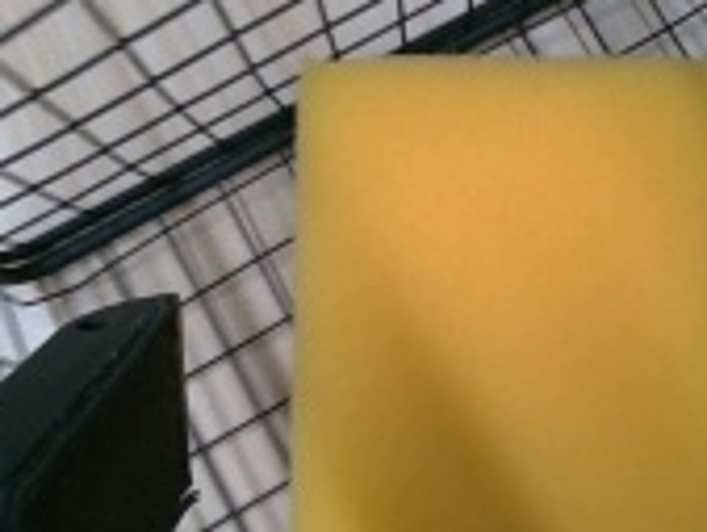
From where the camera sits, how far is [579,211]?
134 mm

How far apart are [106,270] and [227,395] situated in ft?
0.11

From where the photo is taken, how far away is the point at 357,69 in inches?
5.57

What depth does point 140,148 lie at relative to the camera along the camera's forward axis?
17.9cm

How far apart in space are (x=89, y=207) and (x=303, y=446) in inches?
2.66

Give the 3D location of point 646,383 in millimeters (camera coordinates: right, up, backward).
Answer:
(43, -17, -129)

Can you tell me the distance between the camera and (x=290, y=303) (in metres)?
0.17

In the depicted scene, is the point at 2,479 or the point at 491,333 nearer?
the point at 2,479

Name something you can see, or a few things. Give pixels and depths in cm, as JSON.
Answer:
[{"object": "sponge", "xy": [525, 408], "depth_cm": 13.0}]

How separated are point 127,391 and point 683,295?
84mm

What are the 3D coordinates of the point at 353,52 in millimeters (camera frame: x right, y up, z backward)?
(0, 42, -180)

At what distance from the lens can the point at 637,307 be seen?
13.1 centimetres

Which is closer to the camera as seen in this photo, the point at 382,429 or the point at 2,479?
the point at 2,479

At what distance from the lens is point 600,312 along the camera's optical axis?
13.1 centimetres

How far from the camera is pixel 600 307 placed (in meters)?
0.13

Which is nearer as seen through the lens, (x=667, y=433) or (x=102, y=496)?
(x=102, y=496)

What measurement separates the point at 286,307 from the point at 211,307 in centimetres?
1.4

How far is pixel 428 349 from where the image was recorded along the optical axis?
0.435ft
